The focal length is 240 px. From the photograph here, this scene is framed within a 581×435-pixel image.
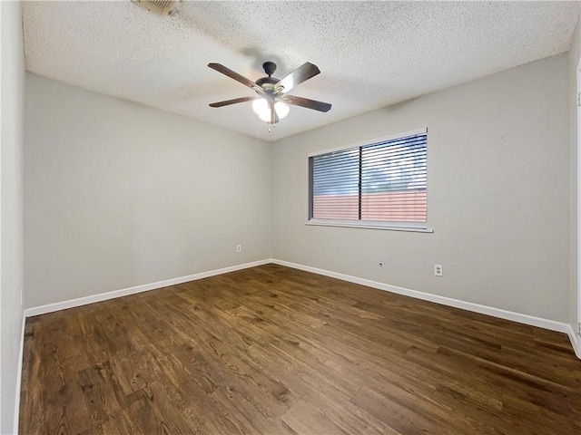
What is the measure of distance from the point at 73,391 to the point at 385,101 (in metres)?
3.81

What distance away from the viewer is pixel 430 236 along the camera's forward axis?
2734 mm

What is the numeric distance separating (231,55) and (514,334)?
11.2ft

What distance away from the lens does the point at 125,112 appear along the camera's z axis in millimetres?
2920

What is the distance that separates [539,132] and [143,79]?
12.5 feet

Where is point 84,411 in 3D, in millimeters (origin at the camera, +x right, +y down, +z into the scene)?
(-1085, 1027, 1248)

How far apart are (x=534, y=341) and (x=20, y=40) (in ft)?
14.7

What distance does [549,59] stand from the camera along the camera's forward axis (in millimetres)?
2068

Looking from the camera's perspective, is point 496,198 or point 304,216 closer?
point 496,198

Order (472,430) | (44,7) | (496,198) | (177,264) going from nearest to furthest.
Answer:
(472,430)
(44,7)
(496,198)
(177,264)

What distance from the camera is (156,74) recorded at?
2.36 m

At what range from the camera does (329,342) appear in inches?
75.4

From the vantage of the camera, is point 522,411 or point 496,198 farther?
point 496,198

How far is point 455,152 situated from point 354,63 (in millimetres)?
1443

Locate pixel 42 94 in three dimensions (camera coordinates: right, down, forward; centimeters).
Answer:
(-250, -124, 238)

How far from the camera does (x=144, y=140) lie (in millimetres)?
3082

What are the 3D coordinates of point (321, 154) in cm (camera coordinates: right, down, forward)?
(52, -104, 390)

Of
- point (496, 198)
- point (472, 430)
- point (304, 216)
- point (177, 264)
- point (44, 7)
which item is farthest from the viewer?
point (304, 216)

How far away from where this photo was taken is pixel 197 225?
363 cm

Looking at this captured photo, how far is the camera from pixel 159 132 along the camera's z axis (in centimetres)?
321

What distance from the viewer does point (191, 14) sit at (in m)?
1.63

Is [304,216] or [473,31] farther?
[304,216]

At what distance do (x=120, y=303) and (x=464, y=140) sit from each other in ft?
13.7
